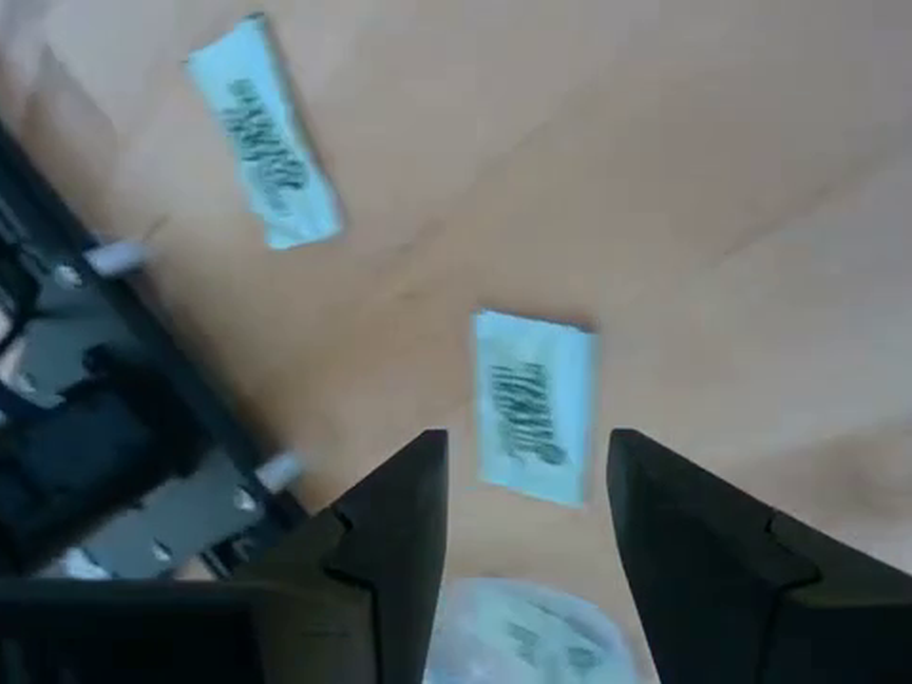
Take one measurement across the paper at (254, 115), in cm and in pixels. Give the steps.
Real size ≈ 6.2 cm
Endpoints: (224, 38), (305, 241)
Size in the image = √((305 - 224)² + (241 - 38)²) = 219 px
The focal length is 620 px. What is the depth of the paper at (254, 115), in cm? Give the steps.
Depth = focal length × real size / size in the image = 620 × 6.2 / 219 = 17.6 cm
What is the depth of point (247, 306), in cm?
22.7
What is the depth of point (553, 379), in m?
0.174
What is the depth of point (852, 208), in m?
0.120
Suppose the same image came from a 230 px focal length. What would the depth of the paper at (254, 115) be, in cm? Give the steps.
Depth = focal length × real size / size in the image = 230 × 6.2 / 219 = 6.5 cm
